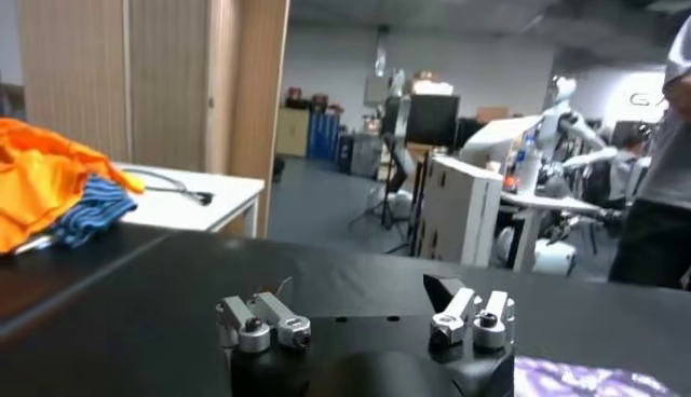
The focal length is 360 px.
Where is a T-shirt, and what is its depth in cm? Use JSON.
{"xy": [665, 187], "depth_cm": 106.7}
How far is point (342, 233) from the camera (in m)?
3.276
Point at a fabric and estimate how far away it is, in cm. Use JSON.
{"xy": [653, 256], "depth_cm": 107.5}
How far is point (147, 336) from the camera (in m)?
0.375
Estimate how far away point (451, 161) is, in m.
1.816
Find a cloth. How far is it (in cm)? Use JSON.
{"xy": [104, 204], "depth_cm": 61.8}
